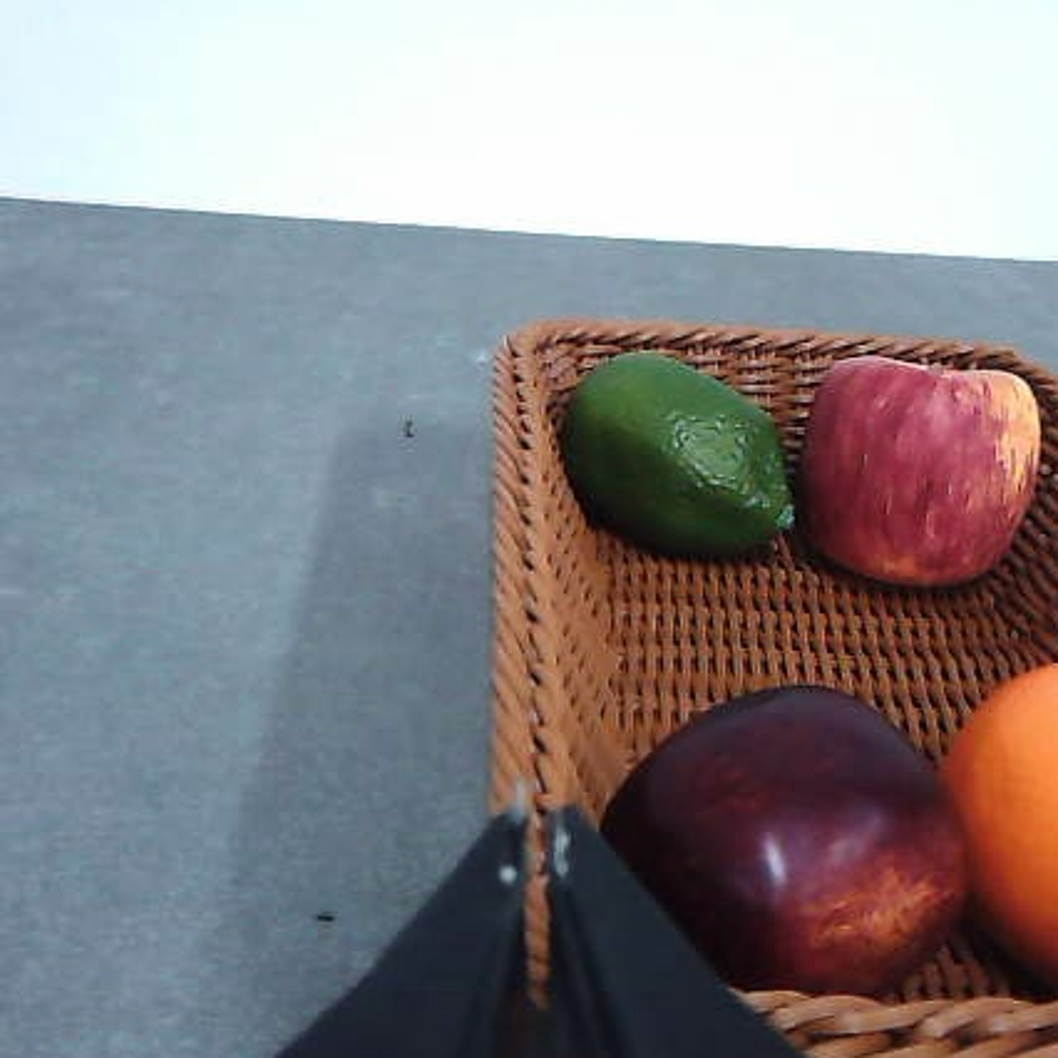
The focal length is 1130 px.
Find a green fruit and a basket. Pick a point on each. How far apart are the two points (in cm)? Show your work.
Green fruit: at (674, 455), depth ≈ 34.8 cm
Basket: at (619, 637), depth ≈ 33.5 cm
Difference across the image ≈ 5.8 cm
Depth difference = 34.8 - 33.5 = 1.3 cm
Straight-line distance = √(difference across the image² + depth difference²) = √(5.8² + 1.3²) = 5.9 cm
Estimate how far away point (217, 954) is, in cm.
24.6
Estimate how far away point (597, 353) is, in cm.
39.7
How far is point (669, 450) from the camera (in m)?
0.348
